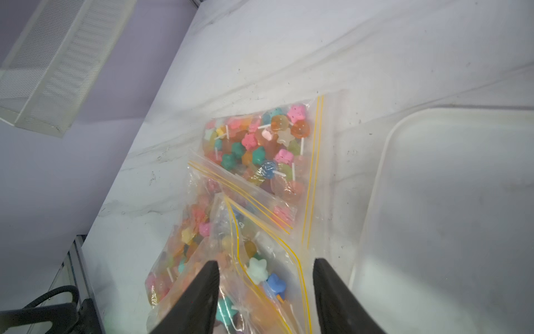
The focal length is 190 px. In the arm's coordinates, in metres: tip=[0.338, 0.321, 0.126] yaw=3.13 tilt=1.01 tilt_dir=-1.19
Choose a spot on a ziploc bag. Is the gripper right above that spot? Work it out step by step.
Ziploc bag: pixel (264, 289)
Going straight down, the gripper lands at: (322, 263)
Error right in the image: about -0.055 m
Error up in the image: about -0.022 m
Image right, in the arm's axes = (cos(yaw), sin(yaw)) = (cos(3.13), sin(3.13)) = (-1.000, 0.012)
Image up, in the arm's axes = (-sin(yaw), cos(yaw)) = (-0.012, -1.000)
Move = error right * image right + error up * image up = -0.055 * (-1.000, 0.012) + (-0.022) * (-0.012, -1.000) = (0.055, 0.021) m
Target = tip + move = (0.338, 0.321) + (0.055, 0.021) = (0.393, 0.342) m
Distance to move = sqrt(0.055^2 + 0.021^2) = 0.059 m
Lined up (within 0.02 m)? 0.059 >= 0.02, so no
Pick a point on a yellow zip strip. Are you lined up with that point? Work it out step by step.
Yellow zip strip: pixel (304, 298)
Going straight down, the gripper lands at: (322, 263)
Error right in the image: about -0.020 m
Error up in the image: about -0.027 m
Image right, in the arm's axes = (cos(yaw), sin(yaw)) = (cos(3.13), sin(3.13)) = (-1.000, 0.012)
Image up, in the arm's axes = (-sin(yaw), cos(yaw)) = (-0.012, -1.000)
Move = error right * image right + error up * image up = -0.020 * (-1.000, 0.012) + (-0.027) * (-0.012, -1.000) = (0.020, 0.027) m
Target = tip + move = (0.338, 0.321) + (0.020, 0.027) = (0.358, 0.348) m
Distance to move = sqrt(0.020^2 + 0.027^2) = 0.034 m
Lined up (within 0.02 m)? 0.034 >= 0.02, so no
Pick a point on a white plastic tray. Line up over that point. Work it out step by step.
White plastic tray: pixel (444, 267)
Going straight down, the gripper lands at: (322, 263)
Error right in the image: about 0.088 m
Error up in the image: about 0.000 m
Image right, in the arm's axes = (cos(yaw), sin(yaw)) = (cos(3.13), sin(3.13)) = (-1.000, 0.012)
Image up, in the arm's axes = (-sin(yaw), cos(yaw)) = (-0.012, -1.000)
Move = error right * image right + error up * image up = 0.088 * (-1.000, 0.012) + 0.000 * (-0.012, -1.000) = (-0.088, 0.001) m
Target = tip + move = (0.338, 0.321) + (-0.088, 0.001) = (0.250, 0.322) m
Distance to move = sqrt((-0.088)^2 + 0.001^2) = 0.088 m
Lined up already (within 0.02 m)? 0.088 >= 0.02, so no
